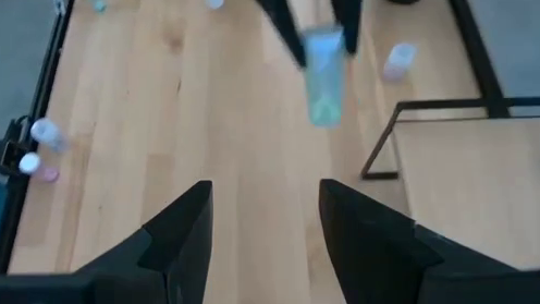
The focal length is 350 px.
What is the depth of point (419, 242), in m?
0.068
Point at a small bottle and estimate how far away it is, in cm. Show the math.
Pixel: (32, 166)
Edge pixels: (21, 159), (57, 177)
Span in pixels = sqrt((57 - 21)^2 + (177 - 159)^2) = 40 px
Real span: about 6.2 cm
Depth = focal length * real span / span in pixels = 350 * 6.2 / 40 = 54.2 cm
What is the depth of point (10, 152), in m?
0.524
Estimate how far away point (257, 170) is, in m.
0.527
